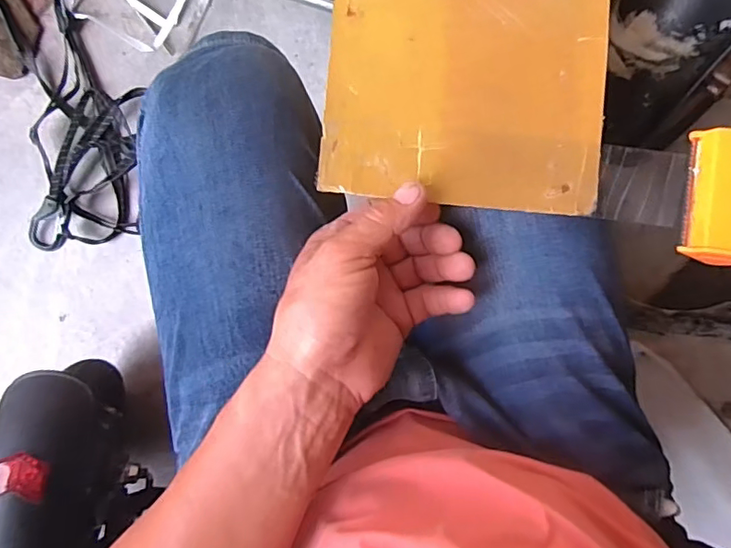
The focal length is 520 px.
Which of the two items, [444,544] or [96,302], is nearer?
[444,544]

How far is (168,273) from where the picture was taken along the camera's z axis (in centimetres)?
34.7

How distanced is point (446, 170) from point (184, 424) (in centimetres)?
26.2

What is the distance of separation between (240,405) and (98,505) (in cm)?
44.4

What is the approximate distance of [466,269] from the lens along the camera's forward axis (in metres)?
0.326

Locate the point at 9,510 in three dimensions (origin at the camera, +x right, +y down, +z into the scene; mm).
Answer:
(-327, 213, 505)

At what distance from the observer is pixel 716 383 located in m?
0.695

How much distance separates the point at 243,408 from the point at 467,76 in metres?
0.239

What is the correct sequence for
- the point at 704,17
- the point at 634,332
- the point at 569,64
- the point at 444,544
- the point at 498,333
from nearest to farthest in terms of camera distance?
the point at 444,544, the point at 569,64, the point at 498,333, the point at 704,17, the point at 634,332

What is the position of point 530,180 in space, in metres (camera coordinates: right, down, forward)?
(0.104, -0.060, 0.324)

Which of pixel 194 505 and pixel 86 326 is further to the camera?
pixel 86 326

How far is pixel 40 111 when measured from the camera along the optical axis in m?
0.721

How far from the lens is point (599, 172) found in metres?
0.323

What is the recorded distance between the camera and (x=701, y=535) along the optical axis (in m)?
0.682

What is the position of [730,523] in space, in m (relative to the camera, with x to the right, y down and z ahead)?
(0.438, 0.293, 0.679)

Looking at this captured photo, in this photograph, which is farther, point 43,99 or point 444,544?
point 43,99

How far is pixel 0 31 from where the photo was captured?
2.313 ft

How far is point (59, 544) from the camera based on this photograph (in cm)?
55.3

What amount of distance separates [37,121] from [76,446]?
460 millimetres

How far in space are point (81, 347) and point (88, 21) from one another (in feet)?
1.560

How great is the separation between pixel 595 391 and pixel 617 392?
1.8 centimetres

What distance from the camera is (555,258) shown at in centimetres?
34.1

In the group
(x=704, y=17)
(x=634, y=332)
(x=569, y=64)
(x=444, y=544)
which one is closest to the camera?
(x=444, y=544)
